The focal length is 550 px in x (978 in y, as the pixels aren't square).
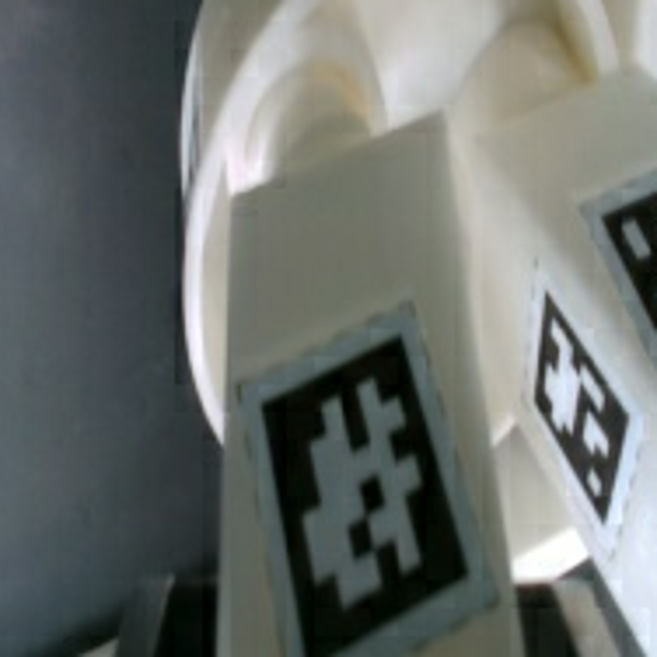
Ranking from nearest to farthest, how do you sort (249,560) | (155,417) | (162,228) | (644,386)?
(249,560)
(644,386)
(162,228)
(155,417)

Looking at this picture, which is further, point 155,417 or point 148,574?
point 148,574

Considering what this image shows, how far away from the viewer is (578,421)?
106mm

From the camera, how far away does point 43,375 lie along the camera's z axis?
155 mm

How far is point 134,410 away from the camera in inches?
6.63

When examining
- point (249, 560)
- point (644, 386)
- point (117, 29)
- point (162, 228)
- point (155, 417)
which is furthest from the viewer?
point (155, 417)

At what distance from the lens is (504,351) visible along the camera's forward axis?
0.12m

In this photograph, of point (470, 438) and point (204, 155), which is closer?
point (470, 438)

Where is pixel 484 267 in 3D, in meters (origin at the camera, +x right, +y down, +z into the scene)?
(0.034, -0.008, 0.122)

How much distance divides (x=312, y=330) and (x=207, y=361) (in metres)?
0.06

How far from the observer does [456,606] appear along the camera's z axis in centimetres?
6.1

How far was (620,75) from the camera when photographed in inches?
4.42

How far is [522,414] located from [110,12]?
0.10 meters

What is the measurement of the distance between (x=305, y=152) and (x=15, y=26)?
0.216 ft

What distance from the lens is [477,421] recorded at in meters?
0.07

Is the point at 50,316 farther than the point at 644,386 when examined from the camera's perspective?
Yes

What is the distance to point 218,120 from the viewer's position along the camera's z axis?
0.10m

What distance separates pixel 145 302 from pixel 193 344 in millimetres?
39

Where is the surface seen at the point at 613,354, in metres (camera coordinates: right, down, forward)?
(0.047, 0.002, 0.092)

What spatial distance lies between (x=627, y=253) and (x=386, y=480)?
0.184 ft

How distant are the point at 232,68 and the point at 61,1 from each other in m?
0.04

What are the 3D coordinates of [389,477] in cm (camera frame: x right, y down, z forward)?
(0.7, 1.0, 6.6)

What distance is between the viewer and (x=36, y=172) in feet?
0.42
